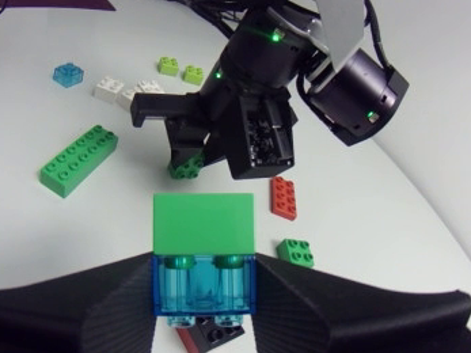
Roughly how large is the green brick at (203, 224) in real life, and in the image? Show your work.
Actual size ≈ 3.2 cm
Edge pixels: (152, 224), (254, 224)
Apparent size = 254 − 152 = 102 px
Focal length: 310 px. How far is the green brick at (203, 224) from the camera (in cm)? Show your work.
Depth = focal length × actual size ÷ apparent size = 310 × 3.2 ÷ 102 = 9.7 cm
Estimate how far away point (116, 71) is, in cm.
46.8
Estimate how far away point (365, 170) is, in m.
0.570
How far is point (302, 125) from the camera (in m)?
0.592
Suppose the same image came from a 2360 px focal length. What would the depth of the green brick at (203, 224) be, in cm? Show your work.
Depth = focal length × actual size ÷ apparent size = 2360 × 3.2 ÷ 102 = 74.0 cm
